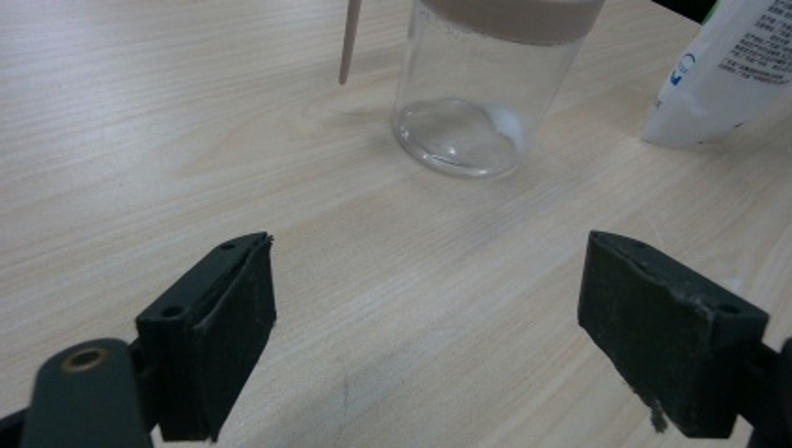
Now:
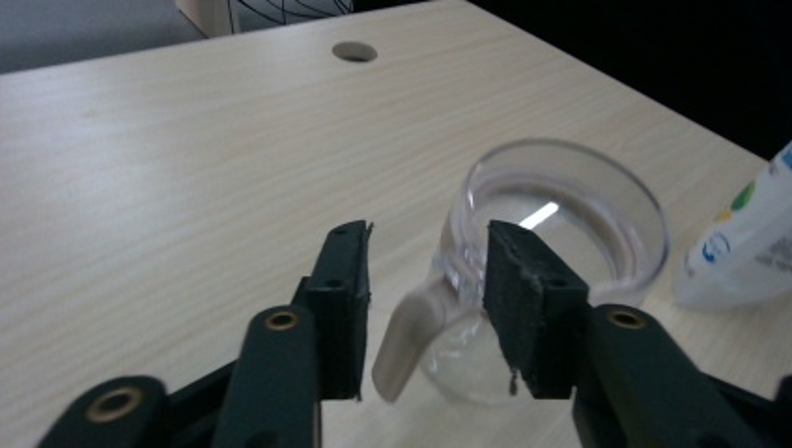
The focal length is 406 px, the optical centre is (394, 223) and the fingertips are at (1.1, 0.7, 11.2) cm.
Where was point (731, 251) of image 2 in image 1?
[695, 63]
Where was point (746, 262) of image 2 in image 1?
[709, 73]
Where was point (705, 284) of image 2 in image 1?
[670, 110]
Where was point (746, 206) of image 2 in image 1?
[712, 15]
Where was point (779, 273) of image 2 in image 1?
[743, 79]
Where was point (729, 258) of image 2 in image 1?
[694, 72]
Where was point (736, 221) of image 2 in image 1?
[703, 32]
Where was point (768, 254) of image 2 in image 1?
[731, 59]
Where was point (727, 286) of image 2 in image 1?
[692, 107]
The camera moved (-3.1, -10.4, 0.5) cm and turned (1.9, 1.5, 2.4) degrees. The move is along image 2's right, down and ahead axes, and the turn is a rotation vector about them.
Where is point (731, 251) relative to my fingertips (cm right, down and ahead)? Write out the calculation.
Same point in image 1: (695, 63)
Lens distortion: small
Corrected for the turn = (695, 63) rotated by (-1.9, -1.5, -2.4) degrees = (669, 69)
Parallax in y = 69 − 251 = -182 px
Pixels from centre = 69 − 223 = -154 px
Depth = (focal length × move down − pixels from centre × move ahead) / parallax = (406 × (-10.4) − (-154) × 0.5) / (-182) = (-4222.4 − (-77)) / (-182) = -4145.4 / (-182) = 22.8 cm
Right of the camera ≈ 19.2 cm
Down from the camera ≈ 1.6 cm
From the fingertips = (right, down, depth) − fingertips = (19.2, 1.6, 22.8) − (1.1, 0.7, 11.2) = (18.1, 0.9, 11.6) cm
Between the fingers? no
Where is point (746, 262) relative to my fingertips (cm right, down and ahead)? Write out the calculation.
Same point in image 1: (709, 73)
Lens distortion: small
Corrected for the turn = (709, 73) rotated by (-1.9, -1.5, -2.4) degrees = (683, 78)
Parallax in y = 78 − 262 = -184 px
Pixels from centre = 78 − 223 = -145 px
Depth = (focal length × move down − pixels from centre × move ahead) / parallax = (406 × (-10.4) − (-145) × 0.5) / (-184) = (-4222.4 − (-72.5)) / (-184) = -4149.9 / (-184) = 22.6 cm
Right of the camera ≈ 19.9 cm
Down from the camera ≈ 2.2 cm
From the fingertips = (right, down, depth) − fingertips = (19.9, 2.2, 22.6) − (1.1, 0.7, 11.2) = (18.8, 1.5, 11.4) cm
Between the fingers? no
